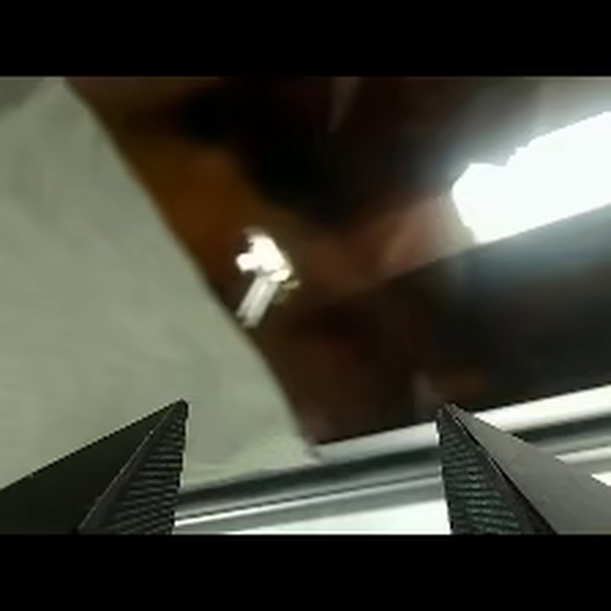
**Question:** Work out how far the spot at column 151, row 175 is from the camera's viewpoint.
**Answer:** about 274 mm

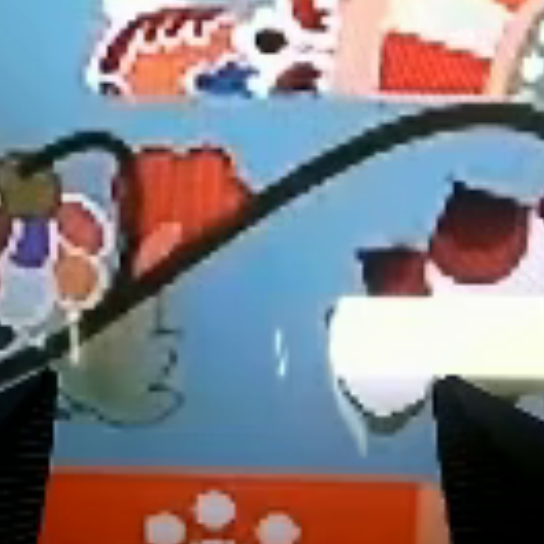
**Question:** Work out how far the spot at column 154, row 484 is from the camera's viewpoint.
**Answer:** about 313 mm

